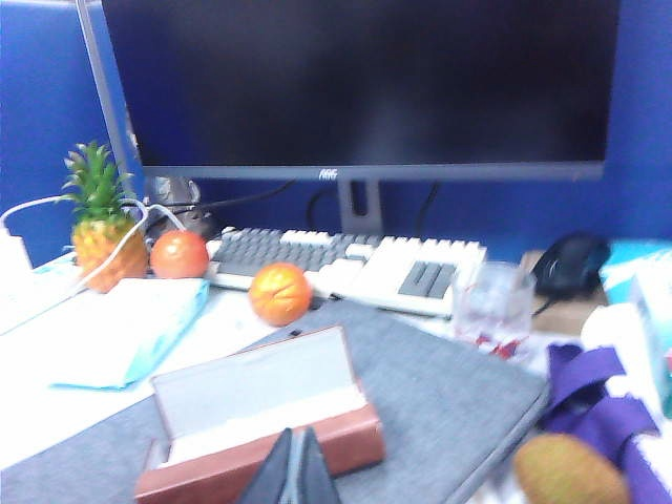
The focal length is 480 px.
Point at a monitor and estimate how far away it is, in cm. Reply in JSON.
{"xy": [341, 89], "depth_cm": 55.7}
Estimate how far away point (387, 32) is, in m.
0.51
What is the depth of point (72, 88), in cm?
85.3
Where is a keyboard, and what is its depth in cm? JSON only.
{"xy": [397, 273], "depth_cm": 61.5}
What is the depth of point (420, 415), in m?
0.37
